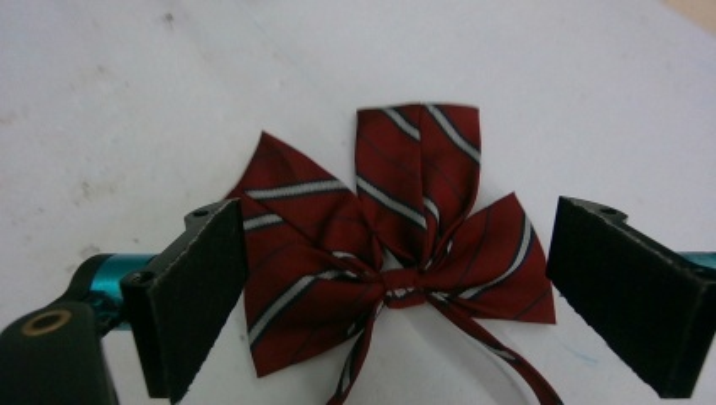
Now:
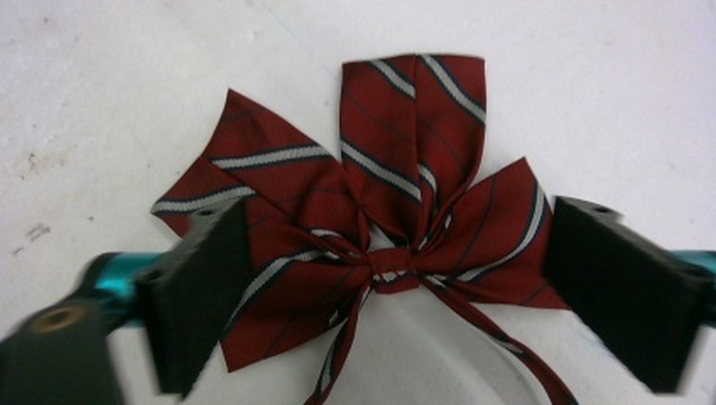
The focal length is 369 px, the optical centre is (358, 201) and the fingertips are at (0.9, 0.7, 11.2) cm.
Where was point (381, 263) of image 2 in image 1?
[392, 281]
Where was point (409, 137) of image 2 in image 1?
[415, 174]
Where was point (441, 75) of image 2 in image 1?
[442, 121]
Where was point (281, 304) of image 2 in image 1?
[305, 317]
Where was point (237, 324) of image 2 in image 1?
[265, 334]
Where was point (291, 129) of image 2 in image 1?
[314, 165]
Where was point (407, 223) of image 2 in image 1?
[414, 248]
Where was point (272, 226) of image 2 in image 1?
[298, 249]
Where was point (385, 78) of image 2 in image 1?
[394, 123]
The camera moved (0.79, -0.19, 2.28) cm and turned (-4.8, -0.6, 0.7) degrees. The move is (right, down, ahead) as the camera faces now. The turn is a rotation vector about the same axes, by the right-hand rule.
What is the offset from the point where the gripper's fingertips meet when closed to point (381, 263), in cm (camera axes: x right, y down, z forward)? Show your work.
Match in image 1: (392, 281)
Lens distortion: small, but there's too little parallax to triangulate reliably
Depth ≈ 12.4 cm
Right of the camera = (x − centre x) × depth / focal length = (381 − 358) × 12.4 / 369 = 0.8 cm
Down from the camera = (y − centre y) × depth / focal length = (263 − 201) × 12.4 / 369 = 2.1 cm
Offset = (right, down, depth) − fingertips = (0.8, 2.1, 12.4) − (0.9, 0.7, 11.2) = (-0.1, 1.4, 1.2) cm
Would closing now pinch that exact spot? maybe
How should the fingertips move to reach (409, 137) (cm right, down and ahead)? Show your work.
Match in image 1: (415, 174)
Lens distortion: small
Corrected for the turn = (415, 174) rotated by (4.8, 0.6, -0.7) degrees = (419, 142)
Disparity in x = 419 − 409 = 10 px
Pixels from centre = 419 − 358 = 61 px
Depth = (focal length × move right − pixels from centre × move ahead) / disparity = (369 × 0.79 − 61 × 2.28) / 10 = (291.51 − 139.08) / 10 = 152.43 / 10 = 15.2 cm
Right of the camera = (x − centre x) × depth / focal length = (409 − 358) × 15.2 / 369 = 2.1 cm
Down from the camera = (y − centre y) × depth / focal length = (137 − 201) × 15.2 / 369 = -2.6 cm
Offset = (right, down, depth) − fingertips = (2.1, -2.6, 15.2) − (0.9, 0.7, 11.2) = (1.2, -3.3, 4.0) cm
Would closing now pinch that exact spot? no
